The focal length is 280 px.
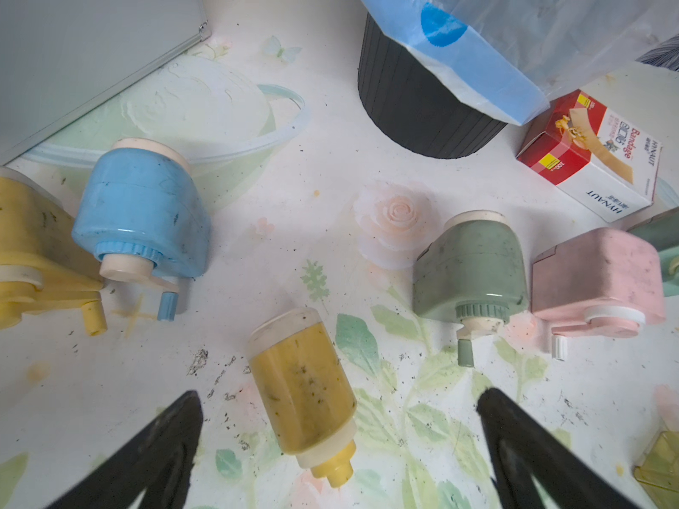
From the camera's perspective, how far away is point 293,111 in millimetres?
317

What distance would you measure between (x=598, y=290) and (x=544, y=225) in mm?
125

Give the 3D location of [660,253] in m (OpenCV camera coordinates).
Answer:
(0.311, -0.001, 0.270)

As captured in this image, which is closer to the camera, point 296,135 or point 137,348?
point 137,348

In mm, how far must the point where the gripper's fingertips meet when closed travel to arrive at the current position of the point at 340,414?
59

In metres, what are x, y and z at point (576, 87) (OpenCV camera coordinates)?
(0.221, -0.146, 0.256)

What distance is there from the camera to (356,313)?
0.826ft

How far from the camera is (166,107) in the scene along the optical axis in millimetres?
292

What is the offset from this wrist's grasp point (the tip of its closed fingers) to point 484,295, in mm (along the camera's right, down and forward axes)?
(93, -23, 90)

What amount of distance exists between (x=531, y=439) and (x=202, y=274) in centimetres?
23.4

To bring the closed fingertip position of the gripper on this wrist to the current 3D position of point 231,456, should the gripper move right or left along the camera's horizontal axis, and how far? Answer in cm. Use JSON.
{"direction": "left", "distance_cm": 7.7}

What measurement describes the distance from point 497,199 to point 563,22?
0.564ft

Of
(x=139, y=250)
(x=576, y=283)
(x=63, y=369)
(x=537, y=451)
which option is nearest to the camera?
(x=537, y=451)

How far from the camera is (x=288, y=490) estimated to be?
8.00 inches

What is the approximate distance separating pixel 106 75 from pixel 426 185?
0.33m

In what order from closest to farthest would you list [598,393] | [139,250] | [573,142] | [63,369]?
[139,250] < [63,369] < [598,393] < [573,142]

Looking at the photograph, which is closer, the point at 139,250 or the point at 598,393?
the point at 139,250

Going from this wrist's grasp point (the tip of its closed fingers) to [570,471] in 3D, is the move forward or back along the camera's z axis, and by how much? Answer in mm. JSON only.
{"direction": "back", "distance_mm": 35}

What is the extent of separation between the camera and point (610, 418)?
0.26 m

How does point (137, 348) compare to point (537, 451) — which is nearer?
point (537, 451)

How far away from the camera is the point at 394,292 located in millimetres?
264

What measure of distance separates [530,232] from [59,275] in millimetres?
408

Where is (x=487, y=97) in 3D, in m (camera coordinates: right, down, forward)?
(0.119, -0.118, 0.224)

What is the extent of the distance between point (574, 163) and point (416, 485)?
0.34m

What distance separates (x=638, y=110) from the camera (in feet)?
1.40

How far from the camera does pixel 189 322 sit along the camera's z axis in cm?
22.9

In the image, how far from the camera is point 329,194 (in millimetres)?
288
